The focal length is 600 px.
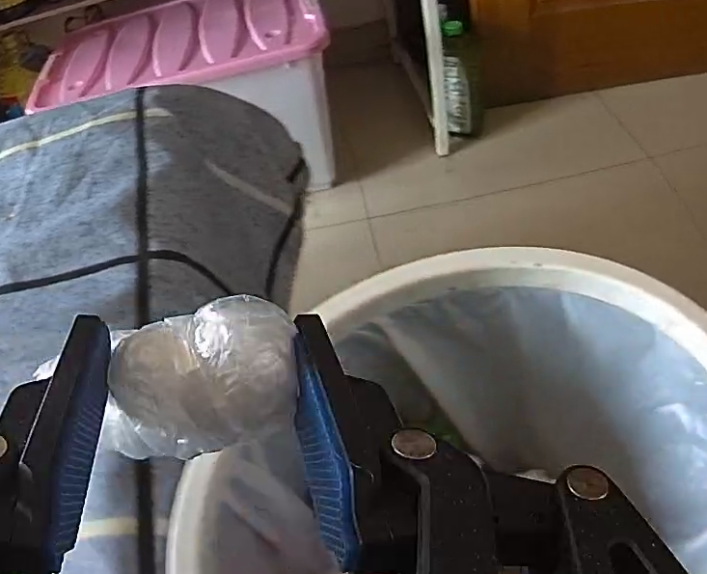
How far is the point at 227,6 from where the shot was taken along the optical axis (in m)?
1.023

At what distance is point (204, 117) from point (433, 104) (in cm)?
72.5

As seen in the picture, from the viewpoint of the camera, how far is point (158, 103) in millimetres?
417

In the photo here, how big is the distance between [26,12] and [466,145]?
98.6 centimetres

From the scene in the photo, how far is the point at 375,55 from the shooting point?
1396 mm

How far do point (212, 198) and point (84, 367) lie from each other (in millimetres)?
306

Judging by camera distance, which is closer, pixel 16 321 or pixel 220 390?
pixel 220 390

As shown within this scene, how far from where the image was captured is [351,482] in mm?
80

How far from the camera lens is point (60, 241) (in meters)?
0.316

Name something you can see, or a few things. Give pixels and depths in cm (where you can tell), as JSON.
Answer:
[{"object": "white trash bin", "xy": [534, 267], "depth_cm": 27.2}, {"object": "crumpled clear plastic wrapper", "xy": [206, 373]}]

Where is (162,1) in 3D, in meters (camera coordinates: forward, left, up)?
(1.150, 0.403, 0.629)

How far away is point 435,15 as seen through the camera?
0.939m

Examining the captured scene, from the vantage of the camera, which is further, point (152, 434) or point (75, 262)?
point (75, 262)

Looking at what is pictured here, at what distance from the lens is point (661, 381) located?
0.255 meters

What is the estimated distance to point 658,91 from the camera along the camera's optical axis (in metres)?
1.212

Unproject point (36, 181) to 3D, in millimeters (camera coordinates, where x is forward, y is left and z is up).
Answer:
(364, 218, 70)

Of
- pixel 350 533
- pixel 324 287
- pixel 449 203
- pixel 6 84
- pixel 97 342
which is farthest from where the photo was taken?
pixel 6 84

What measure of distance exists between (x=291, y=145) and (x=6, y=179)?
25.1 cm
